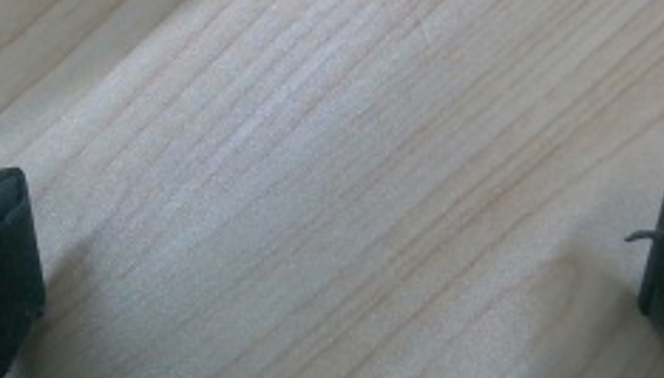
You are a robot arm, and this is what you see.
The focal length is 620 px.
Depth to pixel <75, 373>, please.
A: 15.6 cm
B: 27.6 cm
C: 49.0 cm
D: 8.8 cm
D

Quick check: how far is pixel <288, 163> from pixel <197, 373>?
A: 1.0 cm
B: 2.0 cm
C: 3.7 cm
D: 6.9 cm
C

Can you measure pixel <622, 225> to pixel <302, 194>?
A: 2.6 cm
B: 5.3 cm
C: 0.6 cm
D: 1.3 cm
B

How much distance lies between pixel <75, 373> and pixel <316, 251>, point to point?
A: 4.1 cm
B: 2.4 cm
A

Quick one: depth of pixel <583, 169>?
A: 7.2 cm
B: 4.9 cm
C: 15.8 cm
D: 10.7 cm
D

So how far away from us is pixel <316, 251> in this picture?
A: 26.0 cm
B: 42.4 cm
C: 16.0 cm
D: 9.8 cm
D

